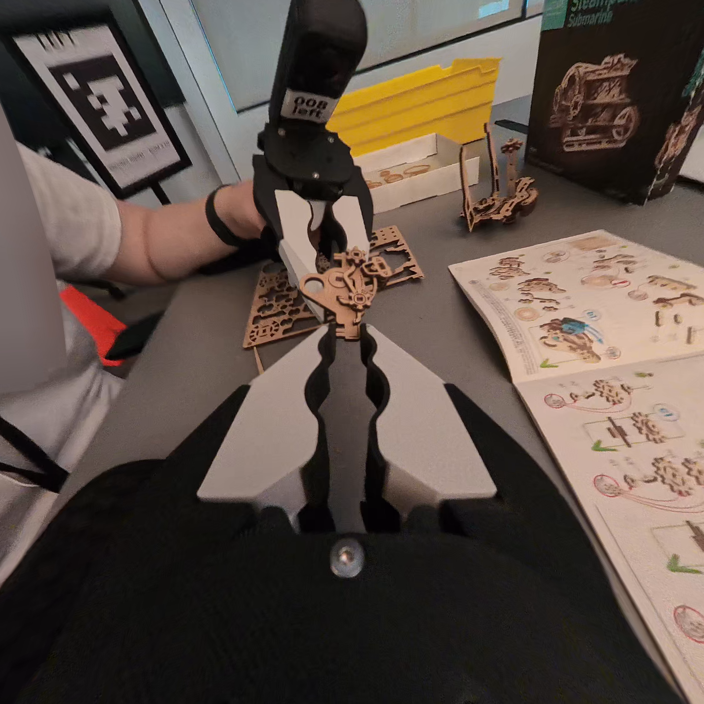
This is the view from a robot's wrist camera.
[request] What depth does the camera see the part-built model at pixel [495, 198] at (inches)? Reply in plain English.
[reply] The range from the camera to the part-built model at pixel [495, 198] is 12.8 in.
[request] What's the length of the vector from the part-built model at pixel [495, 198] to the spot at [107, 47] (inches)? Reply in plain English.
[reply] The distance of the part-built model at pixel [495, 198] from the spot at [107, 47] is about 37.1 in.
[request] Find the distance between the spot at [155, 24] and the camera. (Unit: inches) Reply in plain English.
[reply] Measured from the camera, the spot at [155, 24] is 77.4 in away.
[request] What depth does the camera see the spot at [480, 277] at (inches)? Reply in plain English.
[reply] The camera sees the spot at [480, 277] at a depth of 10.4 in.
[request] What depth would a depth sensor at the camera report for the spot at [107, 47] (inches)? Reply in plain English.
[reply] The depth of the spot at [107, 47] is 26.3 in.
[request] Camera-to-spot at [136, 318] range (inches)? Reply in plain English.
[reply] The spot at [136, 318] lies at roughly 76.0 in from the camera.
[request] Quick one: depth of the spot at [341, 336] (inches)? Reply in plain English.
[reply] From the viewpoint of this photo, the spot at [341, 336] is 5.7 in away.
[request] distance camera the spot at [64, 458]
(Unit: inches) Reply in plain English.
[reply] The spot at [64, 458] appears at a camera distance of 10.8 in.
